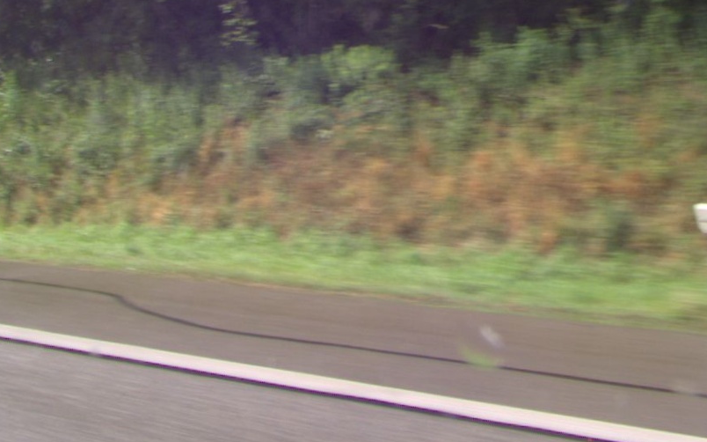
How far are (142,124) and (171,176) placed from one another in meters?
2.02

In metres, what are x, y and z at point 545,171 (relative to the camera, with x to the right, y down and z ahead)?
(2.57, -0.66, 11.80)

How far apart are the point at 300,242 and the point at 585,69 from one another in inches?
212

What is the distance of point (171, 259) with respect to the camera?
36.0 ft

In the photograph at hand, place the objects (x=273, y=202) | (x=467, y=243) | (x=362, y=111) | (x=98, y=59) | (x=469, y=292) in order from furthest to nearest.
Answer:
1. (x=98, y=59)
2. (x=362, y=111)
3. (x=273, y=202)
4. (x=467, y=243)
5. (x=469, y=292)

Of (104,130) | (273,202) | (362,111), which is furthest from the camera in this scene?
(104,130)

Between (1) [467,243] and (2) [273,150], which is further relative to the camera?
(2) [273,150]

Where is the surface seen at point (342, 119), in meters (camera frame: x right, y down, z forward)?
(-0.19, -1.60, 14.11)

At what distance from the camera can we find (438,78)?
1557 centimetres

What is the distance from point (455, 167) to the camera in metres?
12.5

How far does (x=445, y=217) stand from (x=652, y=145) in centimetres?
286

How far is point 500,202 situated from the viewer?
11877mm

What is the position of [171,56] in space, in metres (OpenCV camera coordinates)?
(-4.30, -3.68, 19.78)

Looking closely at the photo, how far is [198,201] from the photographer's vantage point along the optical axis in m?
14.2

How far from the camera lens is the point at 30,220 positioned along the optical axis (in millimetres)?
15305

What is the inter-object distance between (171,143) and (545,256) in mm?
7406

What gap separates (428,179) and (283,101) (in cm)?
435

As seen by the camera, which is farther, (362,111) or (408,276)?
(362,111)

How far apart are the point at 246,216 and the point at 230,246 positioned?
815 mm

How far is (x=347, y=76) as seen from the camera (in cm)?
1499

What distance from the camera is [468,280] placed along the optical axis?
960 centimetres

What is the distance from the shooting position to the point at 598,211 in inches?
430

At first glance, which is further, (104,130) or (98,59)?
(98,59)
